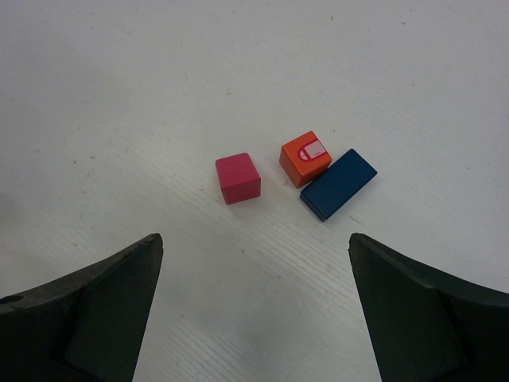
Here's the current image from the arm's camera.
Operator: Would the blue block remain out ahead of the end effector after it moves 0.05 m forward? True or false?
Robot: true
Operator: How far do the arm's fingertips sit from the magenta cube at (x=239, y=177)?
Robot: The gap is 0.089 m.
Operator: Going 0.041 m along the direction the fingers point: short of the orange-red cube at (x=305, y=158) still? True or false?
Robot: true
Operator: How far does the orange-red cube at (x=305, y=158) sit to either side of the jaws?
Robot: For the orange-red cube at (x=305, y=158): 0.035 m right.
Operator: Which way should I jog the tool to line it up with the blue block, left or right?
Robot: Right, no doubt.
